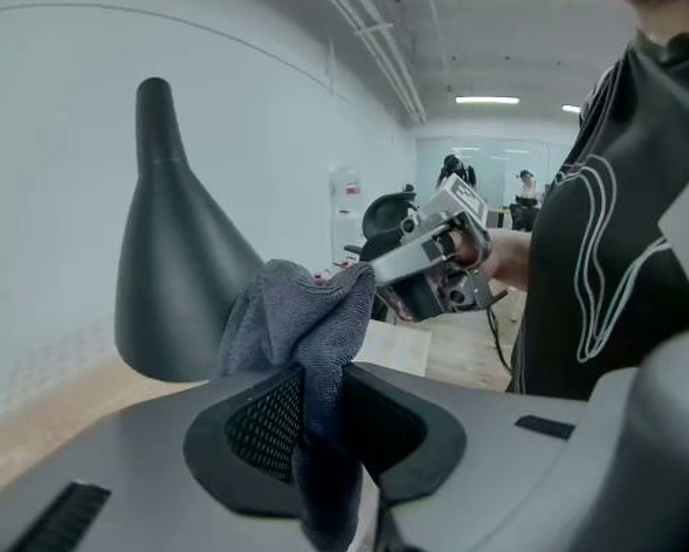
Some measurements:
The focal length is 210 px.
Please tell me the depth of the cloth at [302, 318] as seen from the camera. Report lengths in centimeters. 10 centimeters
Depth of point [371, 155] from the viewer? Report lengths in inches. 104 inches
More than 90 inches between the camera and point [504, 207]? yes
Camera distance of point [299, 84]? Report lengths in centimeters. 123 centimeters
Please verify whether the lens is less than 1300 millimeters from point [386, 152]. no
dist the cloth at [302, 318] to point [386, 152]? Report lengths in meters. 3.85 meters
